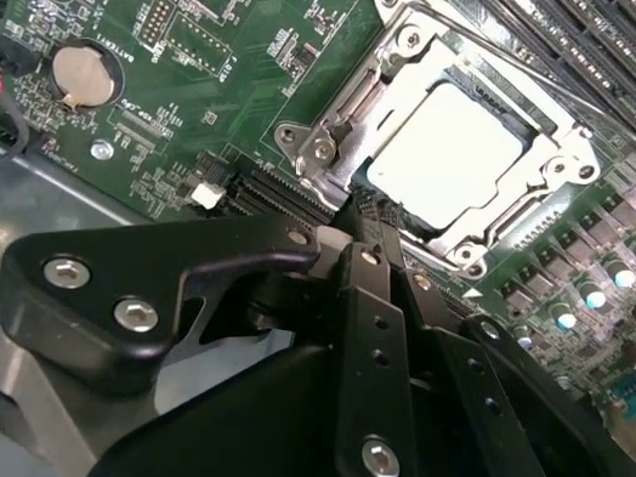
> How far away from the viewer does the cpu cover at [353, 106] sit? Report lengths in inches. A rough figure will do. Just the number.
6
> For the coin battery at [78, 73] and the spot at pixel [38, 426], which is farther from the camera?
coin battery at [78, 73]
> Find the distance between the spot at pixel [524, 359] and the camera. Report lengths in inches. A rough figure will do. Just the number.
4
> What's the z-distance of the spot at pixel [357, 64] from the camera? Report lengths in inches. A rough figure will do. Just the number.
6
